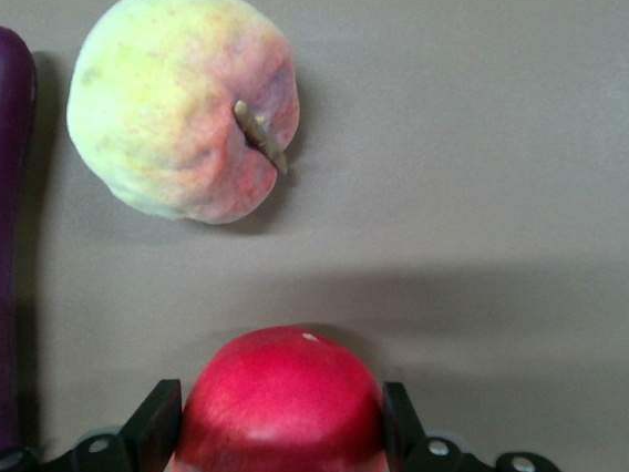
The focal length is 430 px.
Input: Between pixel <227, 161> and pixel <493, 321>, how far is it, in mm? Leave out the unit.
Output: 137
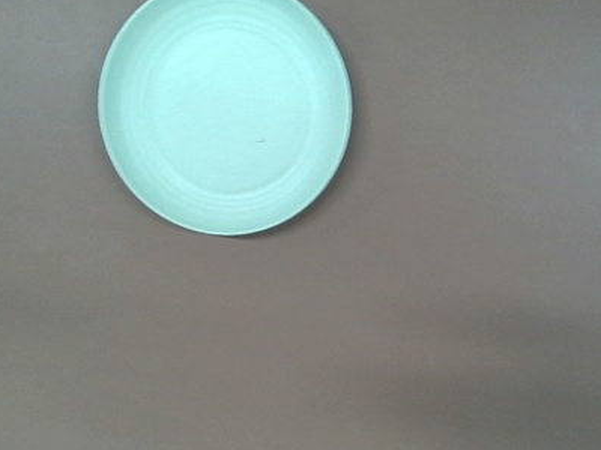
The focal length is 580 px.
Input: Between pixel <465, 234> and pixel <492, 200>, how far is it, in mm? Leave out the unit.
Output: 41
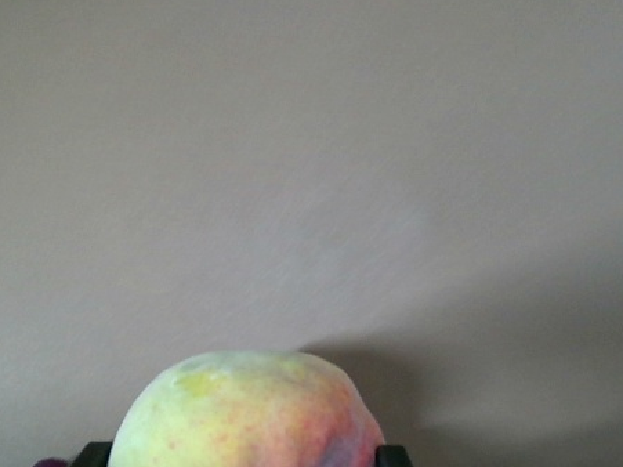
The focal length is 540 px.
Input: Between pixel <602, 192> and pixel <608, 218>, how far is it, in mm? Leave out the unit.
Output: 9
